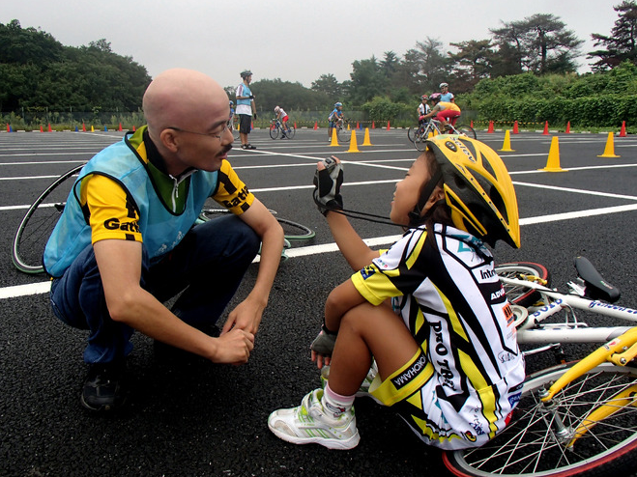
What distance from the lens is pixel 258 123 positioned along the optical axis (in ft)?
127

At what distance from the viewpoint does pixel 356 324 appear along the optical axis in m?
1.45

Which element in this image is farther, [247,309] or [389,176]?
[389,176]

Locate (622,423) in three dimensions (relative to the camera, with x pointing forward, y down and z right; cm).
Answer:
(153, 62, 102)

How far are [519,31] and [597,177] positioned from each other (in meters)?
66.7

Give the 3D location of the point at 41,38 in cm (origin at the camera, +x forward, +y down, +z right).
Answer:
(6100, -2646, -3658)

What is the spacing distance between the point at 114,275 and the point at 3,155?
1134 centimetres

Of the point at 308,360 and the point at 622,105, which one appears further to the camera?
the point at 622,105

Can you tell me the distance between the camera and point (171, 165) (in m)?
1.70

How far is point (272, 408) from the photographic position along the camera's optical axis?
1.81 meters

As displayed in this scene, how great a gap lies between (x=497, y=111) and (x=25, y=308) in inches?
1434

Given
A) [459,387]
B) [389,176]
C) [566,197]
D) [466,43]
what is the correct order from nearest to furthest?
1. [459,387]
2. [566,197]
3. [389,176]
4. [466,43]

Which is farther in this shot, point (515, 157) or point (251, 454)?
point (515, 157)

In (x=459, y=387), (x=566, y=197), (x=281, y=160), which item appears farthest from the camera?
(x=281, y=160)

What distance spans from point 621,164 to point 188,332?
9.68m

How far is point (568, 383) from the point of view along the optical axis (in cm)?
144

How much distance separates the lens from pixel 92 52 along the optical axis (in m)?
77.0

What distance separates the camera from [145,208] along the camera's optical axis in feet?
5.30

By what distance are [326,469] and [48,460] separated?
3.00 ft

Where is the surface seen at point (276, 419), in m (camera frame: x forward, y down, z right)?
(1.68, 0.66, -0.15)

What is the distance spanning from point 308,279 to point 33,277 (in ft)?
5.99

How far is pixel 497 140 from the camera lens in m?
16.8

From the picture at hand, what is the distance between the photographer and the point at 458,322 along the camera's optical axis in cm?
136
